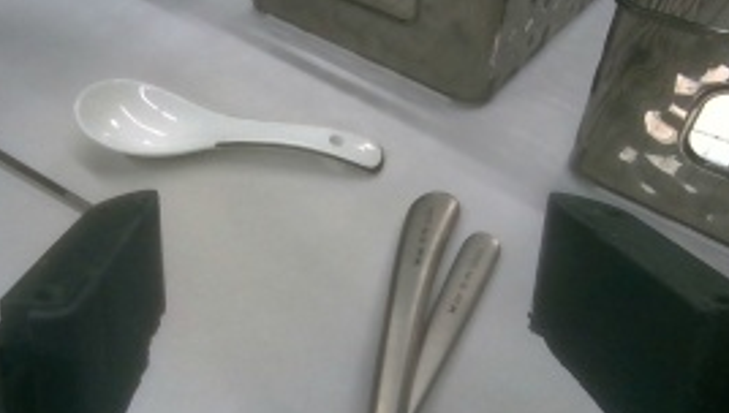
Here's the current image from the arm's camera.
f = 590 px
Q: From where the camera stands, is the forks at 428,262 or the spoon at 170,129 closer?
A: The forks
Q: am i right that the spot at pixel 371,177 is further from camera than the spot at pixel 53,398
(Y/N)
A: Y
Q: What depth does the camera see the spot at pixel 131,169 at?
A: 25.0 cm
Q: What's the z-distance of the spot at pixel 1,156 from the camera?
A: 25.6 cm
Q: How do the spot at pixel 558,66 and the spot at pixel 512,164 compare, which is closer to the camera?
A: The spot at pixel 512,164
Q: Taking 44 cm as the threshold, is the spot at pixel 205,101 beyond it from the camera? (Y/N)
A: N
